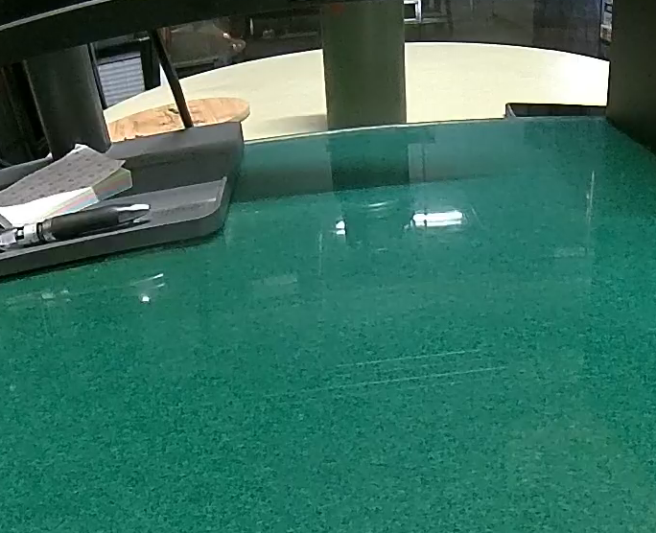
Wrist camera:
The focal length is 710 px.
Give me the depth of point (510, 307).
about 27.0 cm
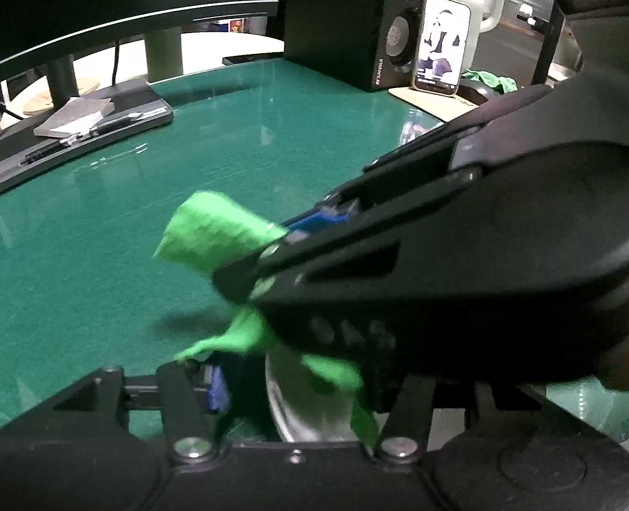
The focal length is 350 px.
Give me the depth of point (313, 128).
about 35.9 cm
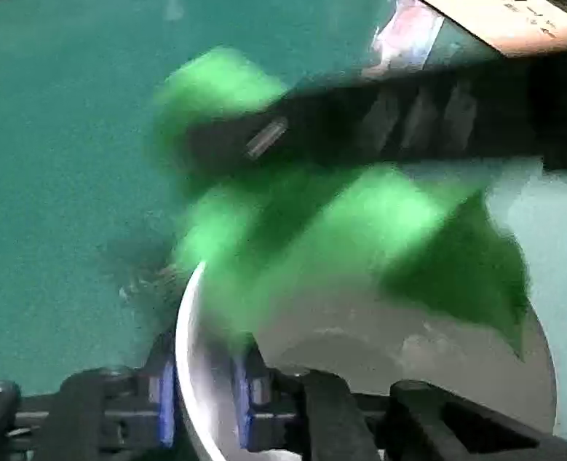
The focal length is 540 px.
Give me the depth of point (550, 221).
about 28.1 cm
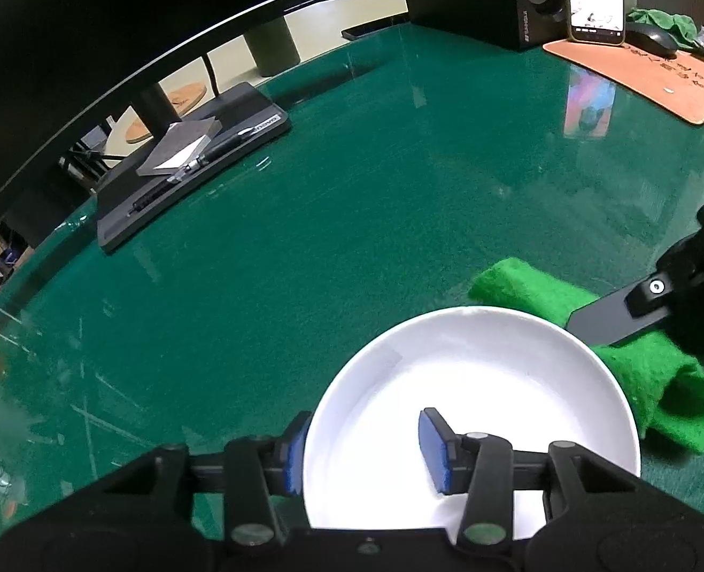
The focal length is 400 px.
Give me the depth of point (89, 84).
about 26.9 cm
